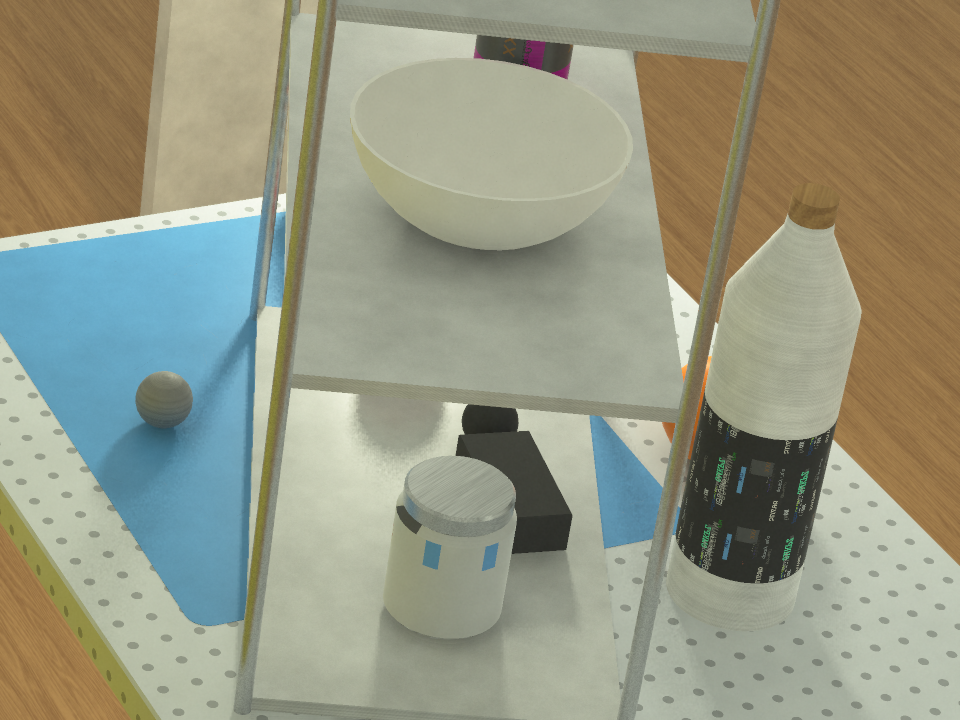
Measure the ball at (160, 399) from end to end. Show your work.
True size ≈ 3.9 cm
Opposite edges: (135, 399), (192, 399)
Size in pixels = 192 − 135 = 57 px
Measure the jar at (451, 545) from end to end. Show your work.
True size ≈ 11.7 cm
Opposite edges: (437, 638), (465, 457)
Size in pixels = √((465 − 437)² + (638 − 457)²) = 183 px
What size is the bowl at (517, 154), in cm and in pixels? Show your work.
True size ≈ 17.4 cm
Opposite edges: (358, 154), (631, 154)
Size in pixels = 631 − 358 = 273 px
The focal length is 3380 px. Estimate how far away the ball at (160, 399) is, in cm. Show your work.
Distance from the camera = focal length × true size ÷ size in pixels = 3380 × 3.9 ÷ 57 = 231.3 cm
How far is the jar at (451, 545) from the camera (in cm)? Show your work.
Distance from the camera = focal length × true size ÷ size in pixels = 3380 × 11.7 ÷ 183 = 216.1 cm
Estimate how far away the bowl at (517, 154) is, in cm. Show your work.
Distance from the camera = focal length × true size ÷ size in pixels = 3380 × 17.4 ÷ 273 = 215.4 cm
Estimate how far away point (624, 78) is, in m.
2.334
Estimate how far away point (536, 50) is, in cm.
219.1
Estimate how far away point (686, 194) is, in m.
4.424
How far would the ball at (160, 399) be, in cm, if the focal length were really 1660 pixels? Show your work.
Distance from the camera = focal length × true size ÷ size in pixels = 1660 × 3.9 ÷ 57 = 113.6 cm
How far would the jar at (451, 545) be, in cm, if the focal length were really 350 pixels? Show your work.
Distance from the camera = focal length × true size ÷ size in pixels = 350 × 11.7 ÷ 183 = 22.4 cm
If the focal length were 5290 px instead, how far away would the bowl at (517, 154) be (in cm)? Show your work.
Distance from the camera = focal length × true size ÷ size in pixels = 5290 × 17.4 ÷ 273 = 337.2 cm
